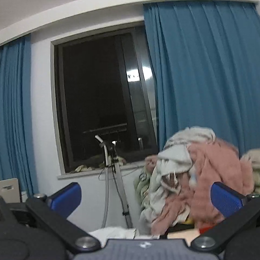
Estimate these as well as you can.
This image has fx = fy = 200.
[request] What's the range from the camera to the garment @ <116, 232>?
[reply] 0.66 m
[request] whats closer to the camera point <80, 133> or point <174, 201>
[reply] point <174, 201>
[request] What distance separates point <151, 146> from the camera?
[reply] 1.95 m
[request] How far apart are the garment @ <116, 232> and point <151, 146> in real space, point to point?
[reply] 1.34 m
[request] is point <172, 17> further away than 2.6 m from cam
Reply YES or NO.
[reply] NO
[request] Tell me if point <0, 53> is nearer to the camera than 1.1 m. Reply YES or NO.
[reply] NO
[request] Checking: how far is point <174, 201> from point <80, 133>?
[reply] 1.18 m
